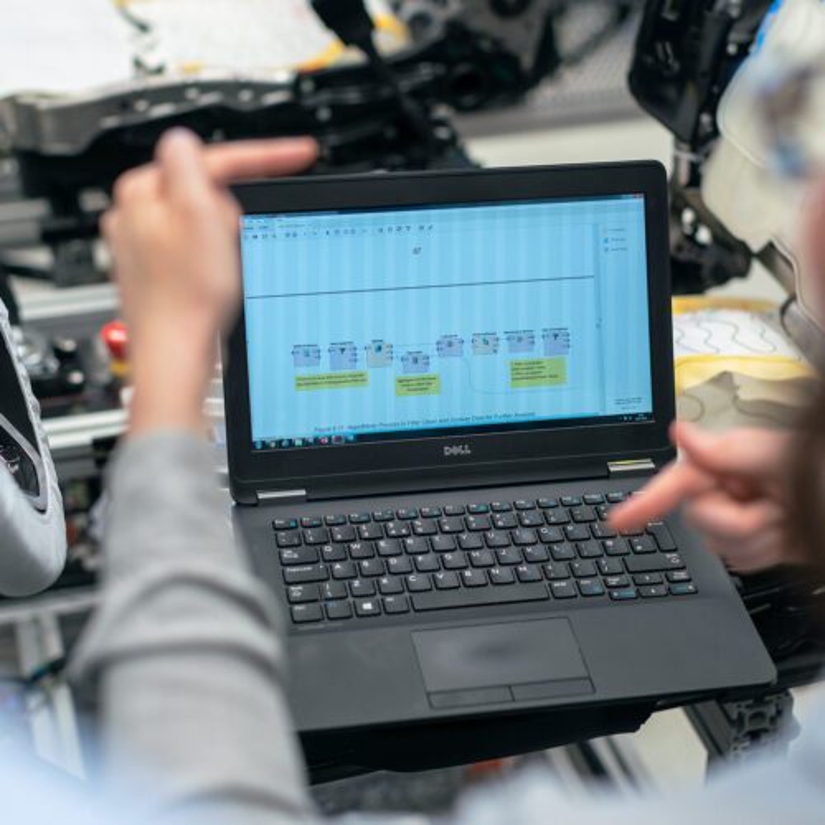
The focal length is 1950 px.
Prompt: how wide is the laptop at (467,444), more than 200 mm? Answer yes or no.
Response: Yes.

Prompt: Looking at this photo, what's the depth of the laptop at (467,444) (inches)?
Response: Approximately 53.0 in.

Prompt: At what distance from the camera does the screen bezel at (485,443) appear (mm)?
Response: Approximately 1347 mm.

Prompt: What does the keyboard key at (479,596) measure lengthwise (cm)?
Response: Approximately 8.7 cm.

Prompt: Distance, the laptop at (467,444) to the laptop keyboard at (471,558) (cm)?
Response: Approximately 9.5 cm.

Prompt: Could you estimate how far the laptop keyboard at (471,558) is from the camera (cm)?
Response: Approximately 128.7 cm.

